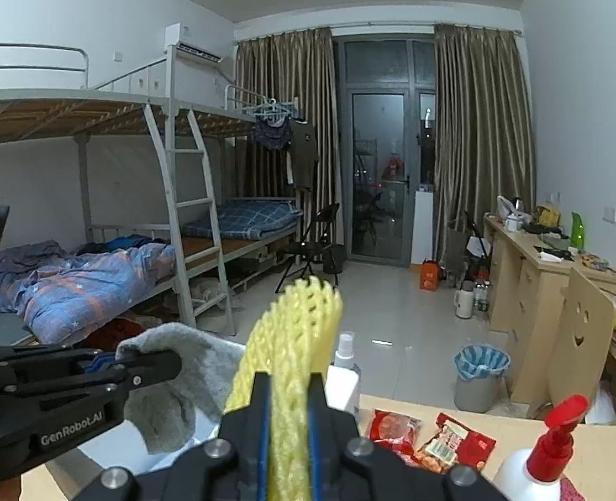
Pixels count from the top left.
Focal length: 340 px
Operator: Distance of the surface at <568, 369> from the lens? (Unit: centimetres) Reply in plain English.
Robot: The surface at <568, 369> is at a depth of 72.7 centimetres.
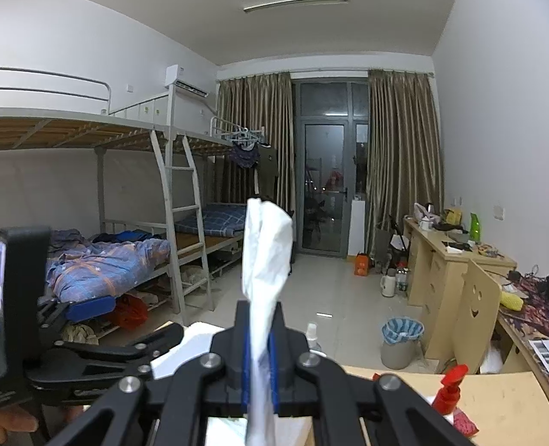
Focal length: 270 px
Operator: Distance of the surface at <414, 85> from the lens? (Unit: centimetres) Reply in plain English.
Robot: The surface at <414, 85> is at a depth of 292.1 centimetres.
